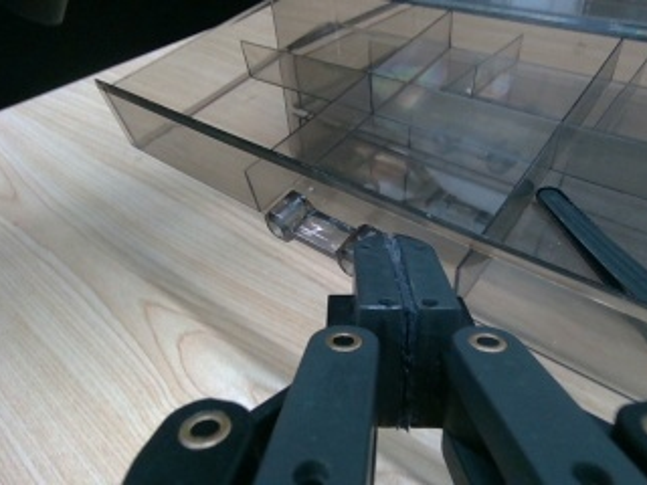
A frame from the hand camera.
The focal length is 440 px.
* **the surface at (320, 296) → the surface at (100, 229) length:** 13.6 centimetres
* **distance from camera to the surface at (470, 449):** 6.6 centimetres
* **the surface at (211, 231) range from camera:** 24.0 centimetres
* **foreground pick, the surface at (508, 366) vs the surface at (5, 378):** The surface at (508, 366)
* **the surface at (100, 229) vs the surface at (320, 296) depth delta:** 5.1 centimetres
